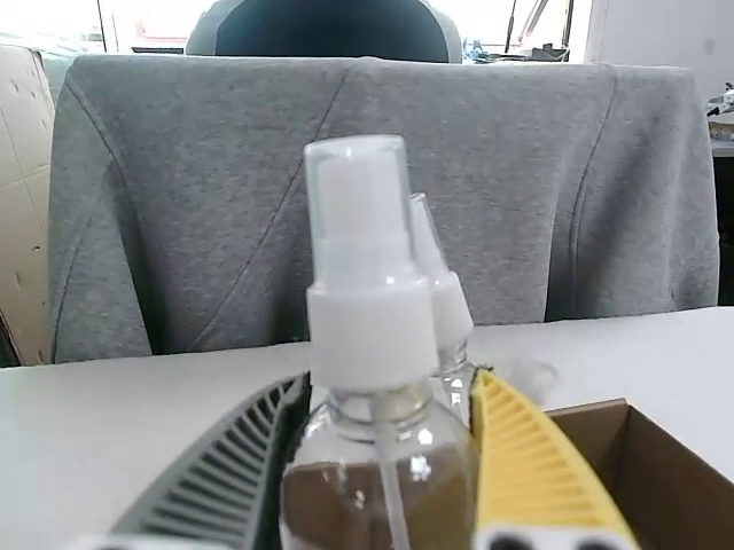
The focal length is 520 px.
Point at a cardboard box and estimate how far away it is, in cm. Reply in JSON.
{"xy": [677, 503], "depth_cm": 20.3}
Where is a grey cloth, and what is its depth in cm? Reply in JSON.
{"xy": [567, 177], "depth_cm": 37.8}
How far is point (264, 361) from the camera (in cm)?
35.2
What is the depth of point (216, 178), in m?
0.34
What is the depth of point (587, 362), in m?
0.35
